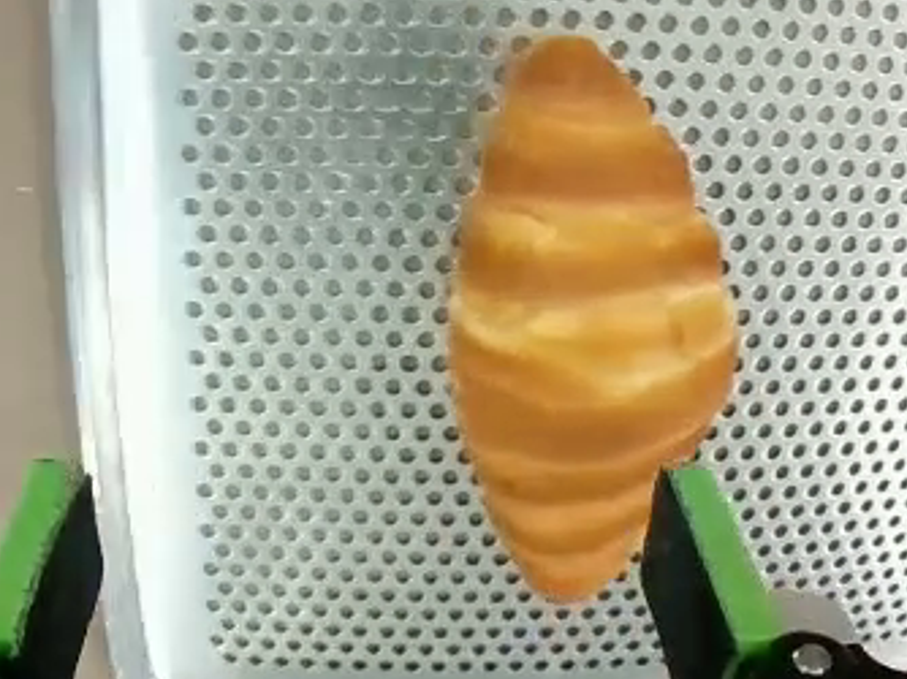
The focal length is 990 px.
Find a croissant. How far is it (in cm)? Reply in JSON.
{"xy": [590, 310], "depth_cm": 20.5}
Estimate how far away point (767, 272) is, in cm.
24.8
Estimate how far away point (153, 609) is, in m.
0.282
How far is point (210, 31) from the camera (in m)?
0.235
